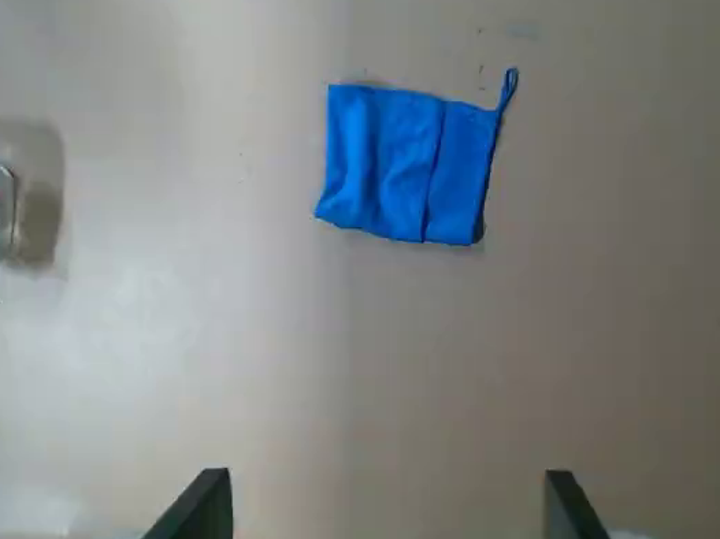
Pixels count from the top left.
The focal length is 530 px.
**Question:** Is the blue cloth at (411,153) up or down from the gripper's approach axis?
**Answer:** You'd move up.

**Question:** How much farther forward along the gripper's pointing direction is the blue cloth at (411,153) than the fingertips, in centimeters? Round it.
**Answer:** Roughly 41 cm ahead of the tips.

